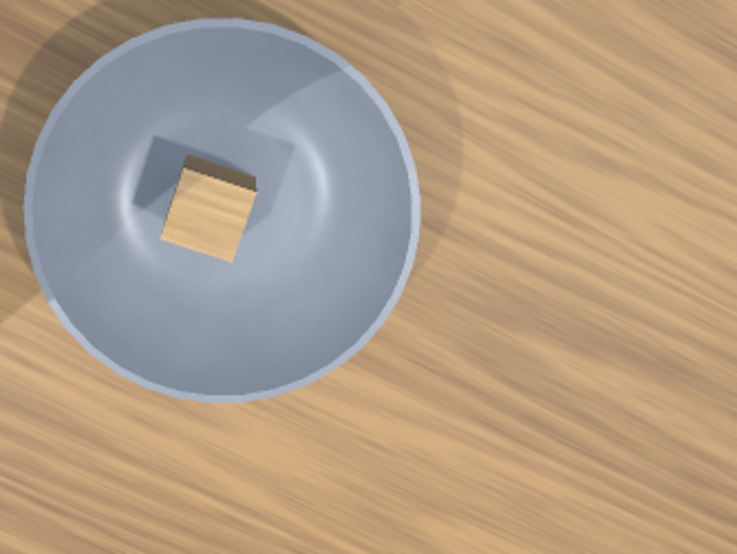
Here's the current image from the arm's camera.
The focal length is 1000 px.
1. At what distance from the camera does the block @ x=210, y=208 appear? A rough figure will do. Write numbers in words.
Three hundred fifty-one millimetres.
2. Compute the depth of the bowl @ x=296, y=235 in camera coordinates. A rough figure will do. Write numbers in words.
Three hundred eighty-seven millimetres.
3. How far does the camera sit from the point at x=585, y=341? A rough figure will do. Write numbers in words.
Four hundred twenty millimetres.
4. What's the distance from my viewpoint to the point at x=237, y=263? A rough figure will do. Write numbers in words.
Three hundred eighty-seven millimetres.
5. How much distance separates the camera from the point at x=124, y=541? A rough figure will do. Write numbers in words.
Four hundred twenty-two millimetres.
